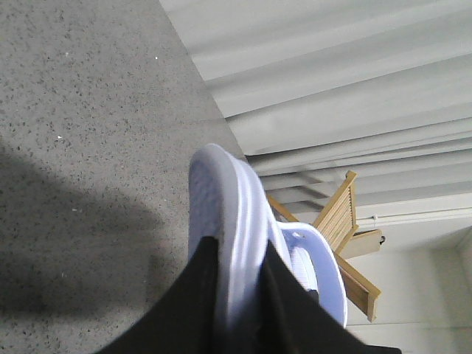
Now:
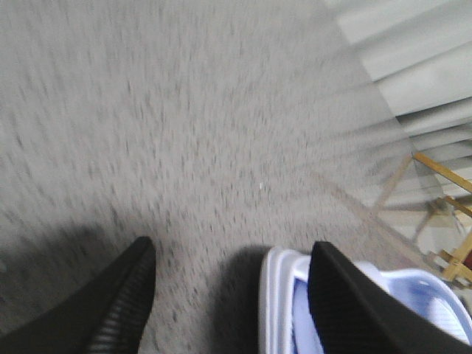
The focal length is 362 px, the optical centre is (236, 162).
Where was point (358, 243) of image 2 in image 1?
[166, 228]
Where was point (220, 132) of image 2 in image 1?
[24, 80]
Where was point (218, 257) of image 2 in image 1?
out of view
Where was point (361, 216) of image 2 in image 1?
[176, 209]
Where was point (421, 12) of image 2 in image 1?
[255, 66]
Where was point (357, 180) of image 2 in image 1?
[181, 181]
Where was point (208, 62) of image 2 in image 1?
[27, 26]
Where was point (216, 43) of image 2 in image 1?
[40, 16]
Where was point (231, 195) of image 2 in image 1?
[22, 130]
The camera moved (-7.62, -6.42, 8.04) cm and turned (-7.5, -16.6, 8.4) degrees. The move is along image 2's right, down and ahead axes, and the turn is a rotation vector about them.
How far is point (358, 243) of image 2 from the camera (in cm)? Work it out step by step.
Same point in image 1: (166, 228)
Lens distortion: small
Corrected for the turn = (166, 228) rotated by (7.5, 16.6, -8.4) degrees = (279, 181)
Parallax in x = 279 - 358 = -79 px
Pixels from centre = 279 - 236 = 43 px
Depth = (focal length * move right - pixels from centre * move ahead) / parallax = (362 * (-7.62) - 43 * 8.04) / (-79) = (-2758.44 - 345.72) / (-79) = -3104.16 / (-79) = 39.3 cm
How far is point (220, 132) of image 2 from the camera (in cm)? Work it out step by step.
Same point in image 1: (24, 80)
Lens distortion: small
Corrected for the turn = (24, 80) rotated by (7.5, 16.6, -8.4) degrees = (131, 64)
Parallax in x = 131 - 220 = -89 px
Pixels from centre = 131 - 236 = -105 px
Depth = (focal length * move right - pixels from centre * move ahead) / parallax = (362 * (-7.62) - (-105) * 8.04) / (-89) = (-2758.44 - (-844.2)) / (-89) = -1914.24 / (-89) = 21.5 cm
